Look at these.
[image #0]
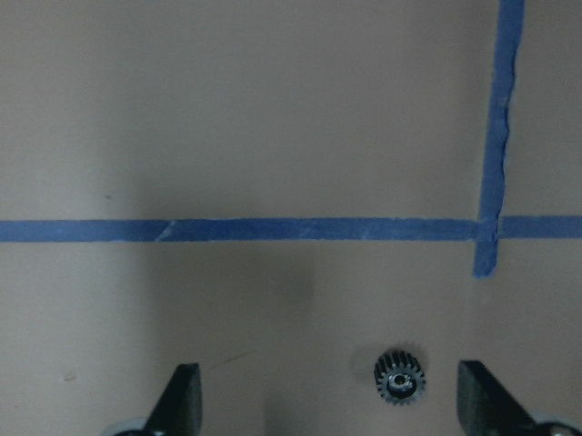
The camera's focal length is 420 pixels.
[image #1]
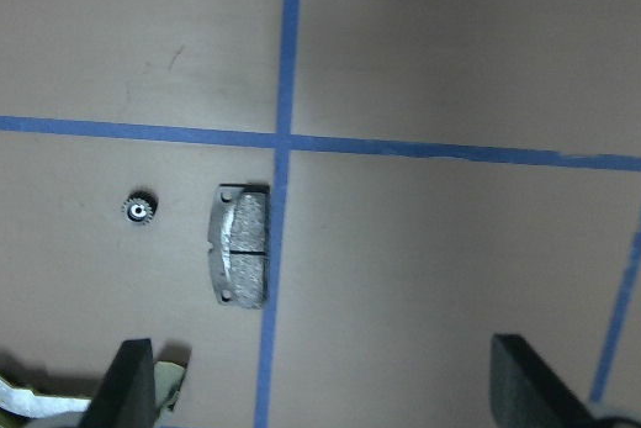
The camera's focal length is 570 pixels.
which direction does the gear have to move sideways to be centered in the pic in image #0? left
